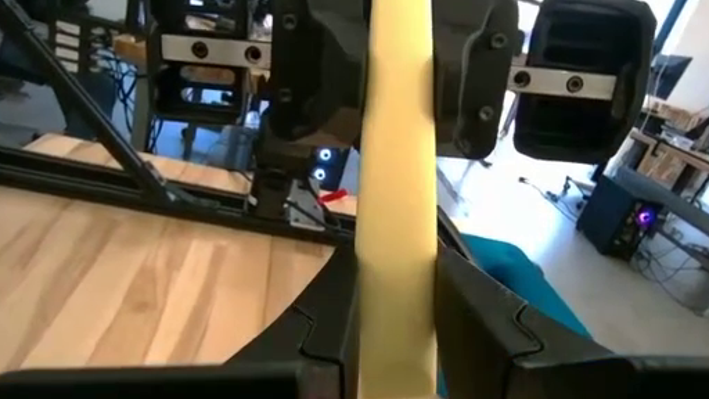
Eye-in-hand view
i need the depth for the spot at pixel (x=479, y=384)
77 mm.
Could you estimate how far the spot at pixel (x=97, y=112) is from the camera?
538 mm.
Please report the distance between the lens and the spot at pixel (x=608, y=176).
3385 mm.
What distance separates the spot at pixel (x=428, y=352) from the spot at pixel (x=182, y=205)?
557 mm.
distance camera the spot at pixel (x=597, y=60)
171 mm.
Q: distance between the spot at pixel (x=669, y=263) and the spot at pixel (x=479, y=384)?
3940 mm.
